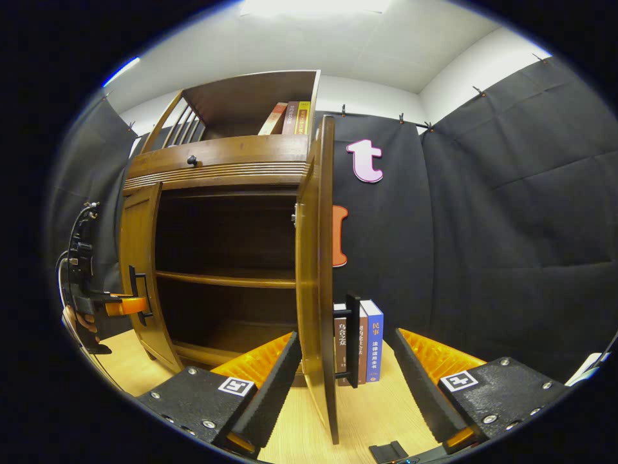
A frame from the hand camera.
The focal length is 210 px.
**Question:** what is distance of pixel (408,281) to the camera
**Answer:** Roughly 91.0 cm.

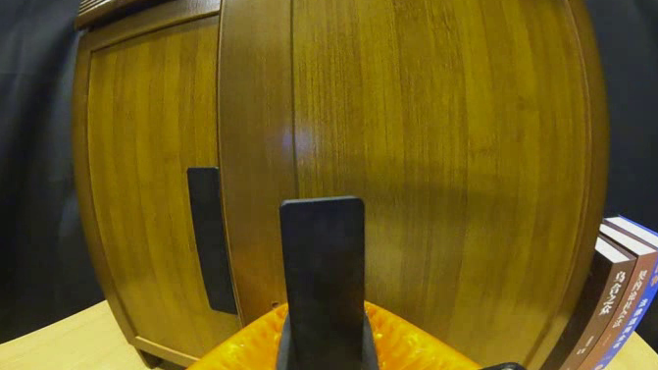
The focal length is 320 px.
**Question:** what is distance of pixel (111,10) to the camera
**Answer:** Roughly 25.0 cm.

